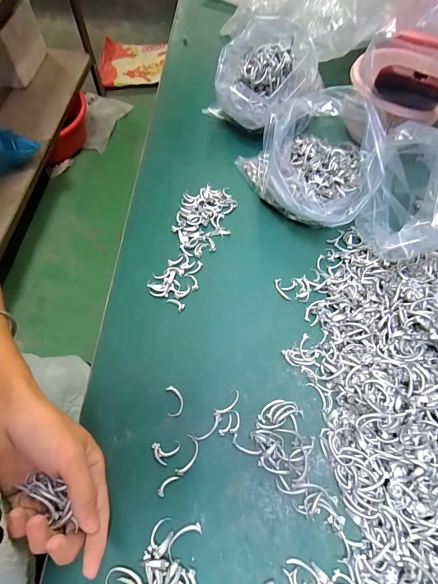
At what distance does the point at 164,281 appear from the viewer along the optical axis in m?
0.36

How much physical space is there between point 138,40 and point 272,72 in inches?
65.20

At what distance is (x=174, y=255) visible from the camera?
374 millimetres

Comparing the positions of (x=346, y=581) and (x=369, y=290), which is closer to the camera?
(x=346, y=581)

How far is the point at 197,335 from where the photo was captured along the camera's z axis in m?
0.34

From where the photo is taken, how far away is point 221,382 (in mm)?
315

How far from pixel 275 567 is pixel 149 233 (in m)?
0.35

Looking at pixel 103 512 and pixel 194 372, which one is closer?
pixel 103 512

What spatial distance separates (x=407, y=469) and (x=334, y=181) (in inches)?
12.20

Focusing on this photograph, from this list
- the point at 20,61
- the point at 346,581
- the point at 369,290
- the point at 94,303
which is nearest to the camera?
the point at 346,581

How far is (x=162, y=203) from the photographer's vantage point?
43.4 cm

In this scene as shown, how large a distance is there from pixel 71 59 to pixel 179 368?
5.234ft

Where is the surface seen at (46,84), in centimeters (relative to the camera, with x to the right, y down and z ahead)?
(-69.1, -82.9, 126.6)

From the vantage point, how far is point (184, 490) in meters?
0.27

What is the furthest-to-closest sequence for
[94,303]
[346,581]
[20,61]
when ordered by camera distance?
[20,61] > [94,303] > [346,581]

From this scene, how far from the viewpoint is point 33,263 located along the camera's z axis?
1167 millimetres

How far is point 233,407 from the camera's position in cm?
30.4

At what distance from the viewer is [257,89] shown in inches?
16.60

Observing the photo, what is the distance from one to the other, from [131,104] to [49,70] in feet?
1.12

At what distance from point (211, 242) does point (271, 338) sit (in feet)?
0.45

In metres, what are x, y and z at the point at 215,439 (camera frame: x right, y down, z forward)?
(-0.003, 0.136, 0.290)

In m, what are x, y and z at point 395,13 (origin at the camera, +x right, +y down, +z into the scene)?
(0.270, -0.428, 0.485)
